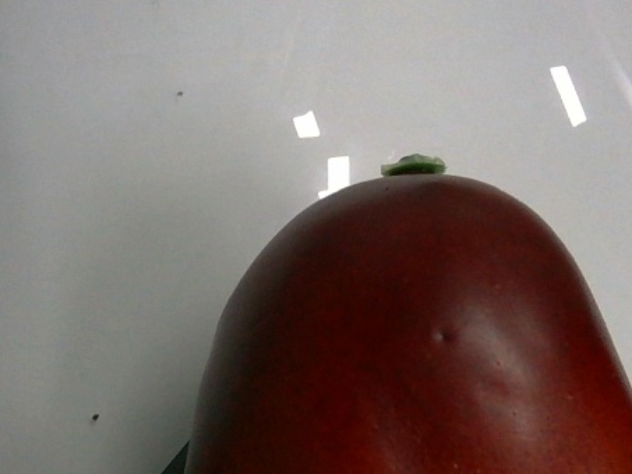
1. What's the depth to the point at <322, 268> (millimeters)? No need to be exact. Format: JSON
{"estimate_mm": 71}
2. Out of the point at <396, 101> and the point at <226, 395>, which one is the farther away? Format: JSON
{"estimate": "point at <396, 101>"}
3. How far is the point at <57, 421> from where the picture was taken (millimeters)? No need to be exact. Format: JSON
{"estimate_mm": 107}
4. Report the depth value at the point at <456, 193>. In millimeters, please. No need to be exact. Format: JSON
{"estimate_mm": 77}
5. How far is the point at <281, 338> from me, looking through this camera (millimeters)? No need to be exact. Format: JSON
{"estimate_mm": 68}
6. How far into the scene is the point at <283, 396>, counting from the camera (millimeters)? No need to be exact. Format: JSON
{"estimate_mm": 63}
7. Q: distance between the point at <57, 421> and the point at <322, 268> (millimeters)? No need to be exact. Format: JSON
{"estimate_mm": 69}
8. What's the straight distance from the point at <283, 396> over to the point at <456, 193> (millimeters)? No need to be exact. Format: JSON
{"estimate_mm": 36}
